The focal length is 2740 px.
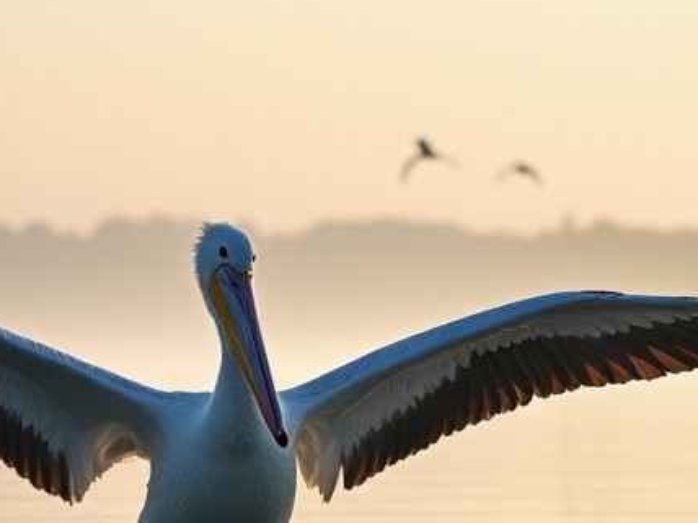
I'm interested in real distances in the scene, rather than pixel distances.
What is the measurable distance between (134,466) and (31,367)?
26358 millimetres

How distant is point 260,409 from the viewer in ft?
46.1

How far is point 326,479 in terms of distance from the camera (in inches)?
658

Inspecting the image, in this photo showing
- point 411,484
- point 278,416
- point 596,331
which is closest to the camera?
point 278,416

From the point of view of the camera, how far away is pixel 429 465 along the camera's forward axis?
37.0 metres

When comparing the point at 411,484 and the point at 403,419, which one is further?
the point at 411,484

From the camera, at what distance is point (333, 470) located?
1666 centimetres

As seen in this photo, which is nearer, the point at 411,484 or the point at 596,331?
the point at 596,331

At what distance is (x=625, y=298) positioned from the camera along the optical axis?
15658 millimetres

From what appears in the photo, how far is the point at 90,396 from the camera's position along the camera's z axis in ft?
50.4

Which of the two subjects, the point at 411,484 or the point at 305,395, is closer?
the point at 305,395

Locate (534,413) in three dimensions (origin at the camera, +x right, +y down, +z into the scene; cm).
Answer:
(474, 389, 7037)

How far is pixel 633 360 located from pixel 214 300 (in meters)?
3.27

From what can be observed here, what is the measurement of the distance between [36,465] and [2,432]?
0.32m

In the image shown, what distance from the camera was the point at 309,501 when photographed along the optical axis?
104ft

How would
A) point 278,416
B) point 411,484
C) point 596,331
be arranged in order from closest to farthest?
1. point 278,416
2. point 596,331
3. point 411,484

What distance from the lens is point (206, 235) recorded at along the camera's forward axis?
47.6ft

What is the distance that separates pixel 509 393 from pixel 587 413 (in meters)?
53.1

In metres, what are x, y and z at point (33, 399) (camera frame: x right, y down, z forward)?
(-1.81, 0.80, 15.69)

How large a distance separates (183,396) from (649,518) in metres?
8.77

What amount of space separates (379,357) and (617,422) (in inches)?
1725

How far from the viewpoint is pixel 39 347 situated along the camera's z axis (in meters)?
15.2

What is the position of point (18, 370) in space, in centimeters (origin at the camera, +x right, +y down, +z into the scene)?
(-186, 62, 1540)
